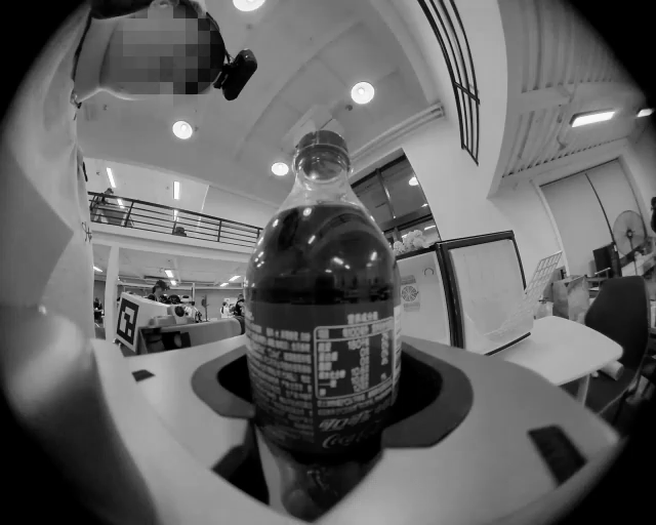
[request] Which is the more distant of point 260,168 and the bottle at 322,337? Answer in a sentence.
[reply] Point 260,168 is further.
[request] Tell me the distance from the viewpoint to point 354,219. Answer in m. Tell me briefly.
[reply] 0.07 m.
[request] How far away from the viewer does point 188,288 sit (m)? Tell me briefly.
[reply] 3.14 m.
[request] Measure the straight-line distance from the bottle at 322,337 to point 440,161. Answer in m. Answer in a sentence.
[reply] It comes to 4.10 m.
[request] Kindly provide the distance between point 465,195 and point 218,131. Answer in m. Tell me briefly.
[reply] Best guess: 5.99 m.
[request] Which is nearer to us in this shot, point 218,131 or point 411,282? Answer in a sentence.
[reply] I'd say point 411,282.
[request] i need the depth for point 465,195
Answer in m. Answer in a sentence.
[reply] I'd estimate 2.30 m.
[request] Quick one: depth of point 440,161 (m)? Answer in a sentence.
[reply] I'd say 2.59 m.
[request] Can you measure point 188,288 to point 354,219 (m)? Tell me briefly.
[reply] Around 4.82 m, point to point.
